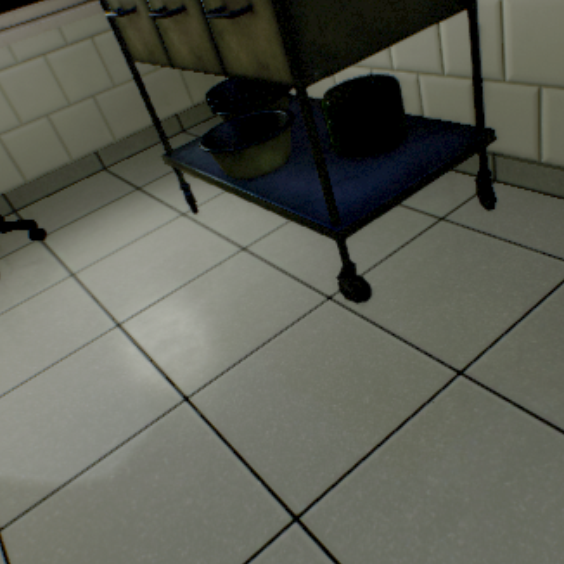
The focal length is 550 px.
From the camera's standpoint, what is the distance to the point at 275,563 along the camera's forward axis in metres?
1.04

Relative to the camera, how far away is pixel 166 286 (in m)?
1.98

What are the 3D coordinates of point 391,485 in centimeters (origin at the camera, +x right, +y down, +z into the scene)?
(23, 41, 109)

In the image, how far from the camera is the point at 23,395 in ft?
5.59

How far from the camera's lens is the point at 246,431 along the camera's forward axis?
4.34 ft

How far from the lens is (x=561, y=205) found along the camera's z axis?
5.54ft

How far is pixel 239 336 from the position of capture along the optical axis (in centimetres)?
163

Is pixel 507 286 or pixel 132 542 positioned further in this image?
pixel 507 286

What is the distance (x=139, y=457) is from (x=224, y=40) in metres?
1.05

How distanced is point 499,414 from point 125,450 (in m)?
0.90

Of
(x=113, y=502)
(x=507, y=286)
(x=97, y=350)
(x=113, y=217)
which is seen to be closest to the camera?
(x=113, y=502)

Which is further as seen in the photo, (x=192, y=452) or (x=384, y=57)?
(x=384, y=57)

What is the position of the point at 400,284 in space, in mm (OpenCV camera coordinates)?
(354, 10, 1604)

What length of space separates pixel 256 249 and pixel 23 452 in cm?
95

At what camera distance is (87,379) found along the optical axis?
1.67m

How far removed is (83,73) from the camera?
2.97m

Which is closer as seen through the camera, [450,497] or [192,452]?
[450,497]

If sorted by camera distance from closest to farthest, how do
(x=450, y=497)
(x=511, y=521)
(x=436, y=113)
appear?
(x=511, y=521)
(x=450, y=497)
(x=436, y=113)

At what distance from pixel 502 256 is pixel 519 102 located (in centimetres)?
51

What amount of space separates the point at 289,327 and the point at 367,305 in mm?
233

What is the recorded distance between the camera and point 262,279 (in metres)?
1.84

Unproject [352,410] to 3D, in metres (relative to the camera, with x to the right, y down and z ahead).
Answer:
(0.17, 0.30, 1.28)

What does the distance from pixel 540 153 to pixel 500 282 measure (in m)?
0.53
